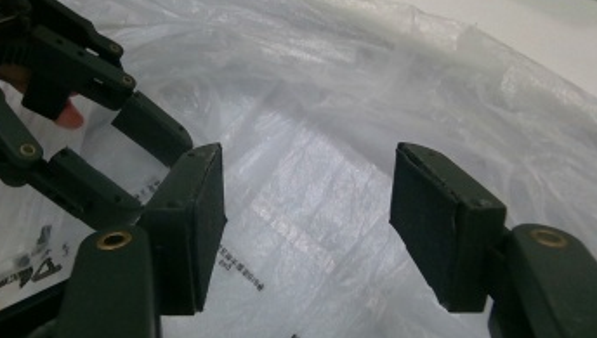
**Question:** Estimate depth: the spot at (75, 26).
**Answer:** 17.8 centimetres

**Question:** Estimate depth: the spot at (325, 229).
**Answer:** 18.0 centimetres

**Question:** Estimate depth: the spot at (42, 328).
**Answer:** 6.3 centimetres

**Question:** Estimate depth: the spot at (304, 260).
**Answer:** 17.5 centimetres

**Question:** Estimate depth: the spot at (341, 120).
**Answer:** 20.0 centimetres

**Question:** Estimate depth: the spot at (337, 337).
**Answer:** 15.6 centimetres

